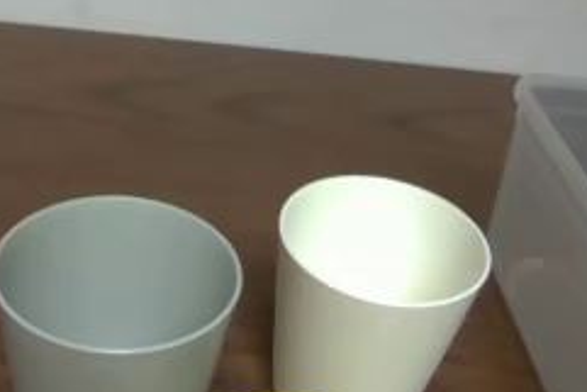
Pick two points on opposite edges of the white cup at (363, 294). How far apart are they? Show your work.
Real span ≈ 6.3 cm
Edges: (278, 265), (456, 326)
Span in the image = sqrt((456 - 278)^2 + (326 - 265)^2) = 188 px
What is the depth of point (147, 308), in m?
0.297
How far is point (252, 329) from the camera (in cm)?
35.4
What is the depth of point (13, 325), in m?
0.226
